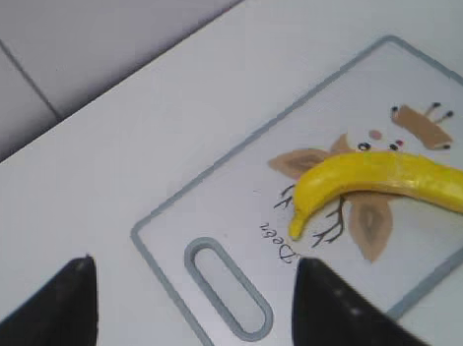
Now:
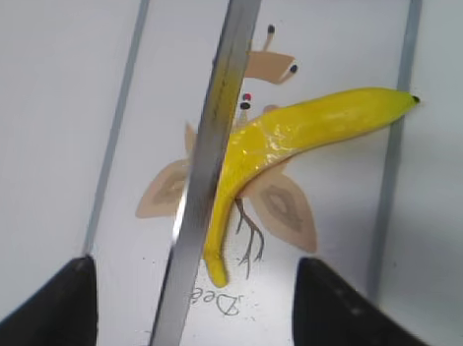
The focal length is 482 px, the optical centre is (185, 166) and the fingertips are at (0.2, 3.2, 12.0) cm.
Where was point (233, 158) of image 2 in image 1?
[361, 166]
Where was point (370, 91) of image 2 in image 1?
out of view
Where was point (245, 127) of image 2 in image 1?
[385, 153]
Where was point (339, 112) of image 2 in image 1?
[458, 185]
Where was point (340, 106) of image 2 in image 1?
[462, 181]
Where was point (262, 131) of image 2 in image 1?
[395, 161]
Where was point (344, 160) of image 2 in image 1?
[437, 223]
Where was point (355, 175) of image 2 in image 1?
[438, 237]
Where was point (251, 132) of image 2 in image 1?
[387, 158]
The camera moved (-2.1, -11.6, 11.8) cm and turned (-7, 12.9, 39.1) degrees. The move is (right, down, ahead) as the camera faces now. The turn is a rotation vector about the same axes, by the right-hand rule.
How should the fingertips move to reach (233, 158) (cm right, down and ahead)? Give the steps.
Same point in image 1: (361, 166)
Lens distortion: small
Corrected for the turn = (361, 166) rotated by (7, -12.9, -39.1) degrees = (199, 39)
Shift in y = 39 - 158 = -119 px
Pixels from centre = 39 - 166 = -127 px
Depth = (focal length * move down - pixels from centre * move ahead) / shift = (482 * (-11.6) - (-127) * 11.8) / (-119) = (-5591.2 - (-1498.6)) / (-119) = -4092.6 / (-119) = 34.4 cm
Right of the camera = (x - centre x) * depth / focal length = (233 - 185) * 34.4 / 482 = 3.4 cm
Down from the camera = (y - centre y) * depth / focal length = (158 - 166) * 34.4 / 482 = -0.6 cm
From the fingertips = (right, down, depth) - fingertips = (3.4, -0.6, 34.4) - (0.2, 3.2, 12.0) = (3.2, -3.8, 22.4) cm
Between the fingers? no
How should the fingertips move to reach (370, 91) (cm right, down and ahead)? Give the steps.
Same point in image 1: out of view, so can't triangulate
Depth by eye ~ 32.5 cm
Right of the camera = (x - centre x) * depth / focal length = (370 - 185) * 32.5 / 482 = 12.5 cm
Down from the camera = (y - centre y) * depth / focal length = (91 - 166) * 32.5 / 482 = -5.1 cm
From the fingertips = (right, down, depth) - fingertips = (12.5, -5.1, 32.5) - (0.2, 3.2, 12.0) = (12.3, -8.3, 20.5) cm
Between the fingers? no
